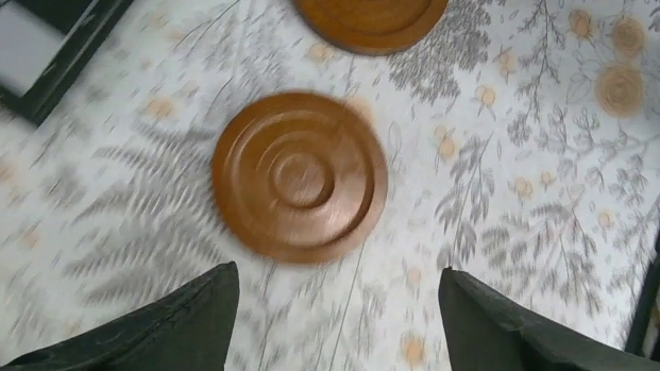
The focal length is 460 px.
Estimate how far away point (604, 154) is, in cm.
33.0
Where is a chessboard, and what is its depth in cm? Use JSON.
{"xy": [10, 21], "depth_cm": 25.0}
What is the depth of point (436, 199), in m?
0.309
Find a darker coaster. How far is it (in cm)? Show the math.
Pixel: (298, 159)
Edge pixels: (213, 178), (387, 178)
Size in pixels = 387 - 213 = 174 px
Actual size: about 10.8 cm
Depth = focal length * actual size / size in pixels = 460 * 10.8 / 174 = 28.6 cm
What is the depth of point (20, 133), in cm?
26.8
